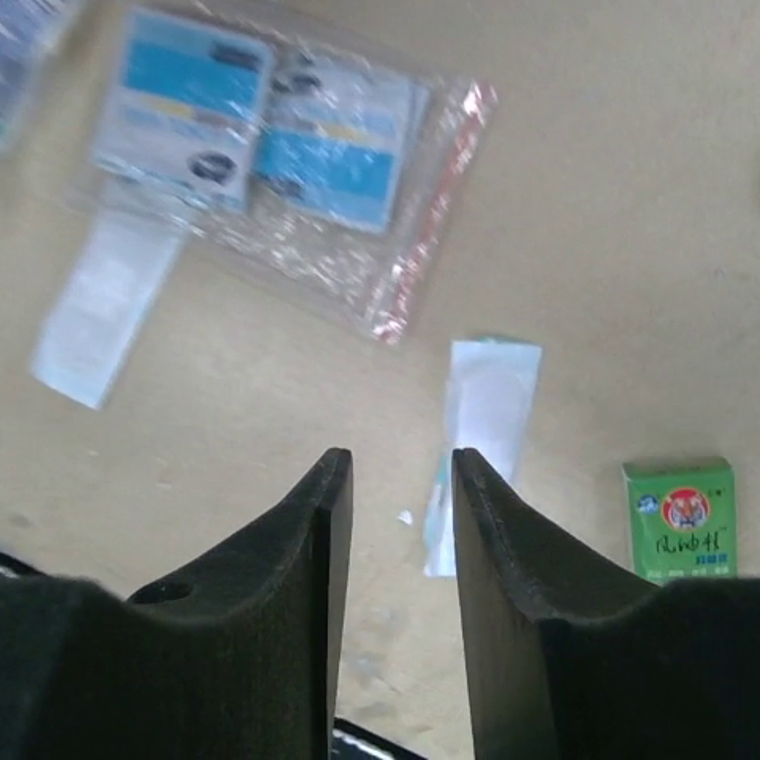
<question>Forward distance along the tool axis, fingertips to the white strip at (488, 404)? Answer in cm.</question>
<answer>Approximately 6.8 centimetres</answer>
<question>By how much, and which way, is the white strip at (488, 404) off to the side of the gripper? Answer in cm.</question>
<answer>Right: 3.0 centimetres</answer>
